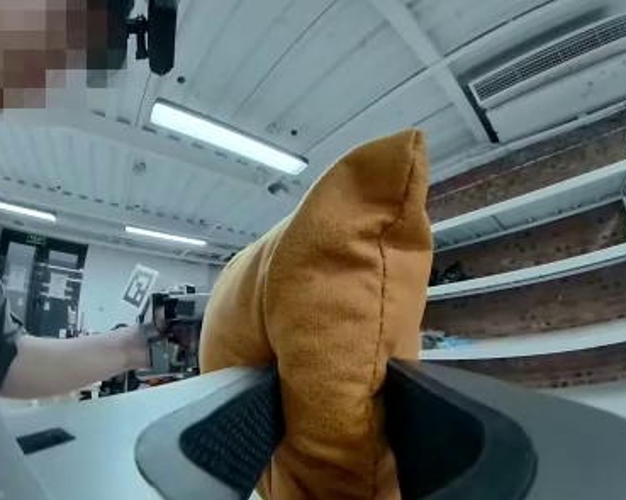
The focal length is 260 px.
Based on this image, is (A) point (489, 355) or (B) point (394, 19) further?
(A) point (489, 355)

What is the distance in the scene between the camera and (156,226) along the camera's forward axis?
350.8 cm

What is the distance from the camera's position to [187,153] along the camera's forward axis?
2.081 m

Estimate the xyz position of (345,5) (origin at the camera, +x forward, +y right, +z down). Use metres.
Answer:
(1.018, 0.138, -1.288)

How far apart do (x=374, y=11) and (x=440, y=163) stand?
1.409m

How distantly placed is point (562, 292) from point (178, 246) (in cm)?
517.4

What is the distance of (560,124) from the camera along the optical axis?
1.240m

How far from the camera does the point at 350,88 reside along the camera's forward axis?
5.205 feet

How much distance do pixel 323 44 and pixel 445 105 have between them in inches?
41.98

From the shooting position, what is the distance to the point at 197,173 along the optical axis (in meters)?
2.577

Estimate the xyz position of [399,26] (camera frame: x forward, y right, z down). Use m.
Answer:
(1.005, 0.422, -1.162)

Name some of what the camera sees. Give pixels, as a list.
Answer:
- pillow (328, 372)

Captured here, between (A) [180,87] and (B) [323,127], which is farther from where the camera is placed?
(B) [323,127]

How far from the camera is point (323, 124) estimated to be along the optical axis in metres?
1.944

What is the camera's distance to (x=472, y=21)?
0.983 meters

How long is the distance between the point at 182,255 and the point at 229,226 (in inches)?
54.61

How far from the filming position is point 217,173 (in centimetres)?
224.5

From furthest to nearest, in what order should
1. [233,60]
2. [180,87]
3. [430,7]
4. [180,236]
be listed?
[180,236] → [180,87] → [233,60] → [430,7]
